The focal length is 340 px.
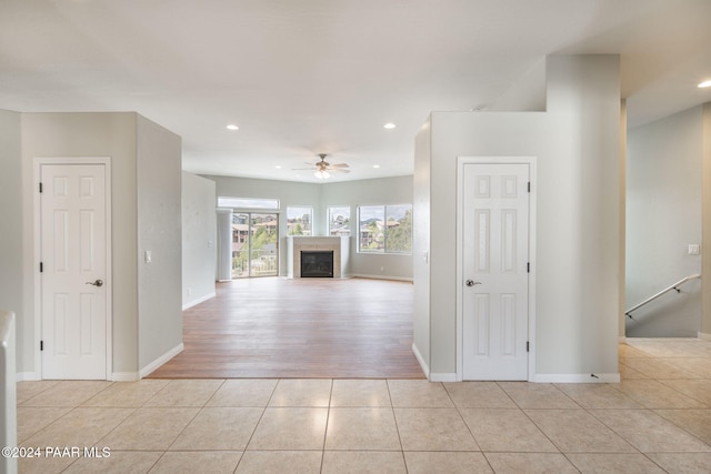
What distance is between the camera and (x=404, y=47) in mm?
3004

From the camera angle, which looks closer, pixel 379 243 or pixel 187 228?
pixel 187 228

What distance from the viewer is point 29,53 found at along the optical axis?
10.2 feet

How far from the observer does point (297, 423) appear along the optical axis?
2555 mm

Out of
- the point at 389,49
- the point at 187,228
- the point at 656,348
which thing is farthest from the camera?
the point at 187,228

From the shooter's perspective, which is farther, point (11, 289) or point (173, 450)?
point (11, 289)

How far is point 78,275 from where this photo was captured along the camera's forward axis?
10.8 ft

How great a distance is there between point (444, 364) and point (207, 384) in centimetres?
229

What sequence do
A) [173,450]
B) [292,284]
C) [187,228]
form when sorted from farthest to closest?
[292,284]
[187,228]
[173,450]

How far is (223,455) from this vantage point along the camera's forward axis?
2201 millimetres

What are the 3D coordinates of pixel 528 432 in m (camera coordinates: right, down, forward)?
(1.26, 1.42, 2.45)

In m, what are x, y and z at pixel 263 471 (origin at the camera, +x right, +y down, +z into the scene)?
(-0.56, 1.42, 2.05)

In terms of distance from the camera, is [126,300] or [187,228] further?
[187,228]

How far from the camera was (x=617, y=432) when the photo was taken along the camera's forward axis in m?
2.44

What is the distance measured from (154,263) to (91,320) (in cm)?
75

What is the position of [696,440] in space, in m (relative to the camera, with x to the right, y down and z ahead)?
(2.37, 1.42, 2.35)

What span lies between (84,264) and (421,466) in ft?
11.5

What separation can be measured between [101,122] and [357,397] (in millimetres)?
3562

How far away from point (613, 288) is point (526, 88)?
226 cm

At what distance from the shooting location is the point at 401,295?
24.8ft

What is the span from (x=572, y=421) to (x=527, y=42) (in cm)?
314

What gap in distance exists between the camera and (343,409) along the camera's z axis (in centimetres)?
276

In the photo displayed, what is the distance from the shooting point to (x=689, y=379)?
10.8 ft
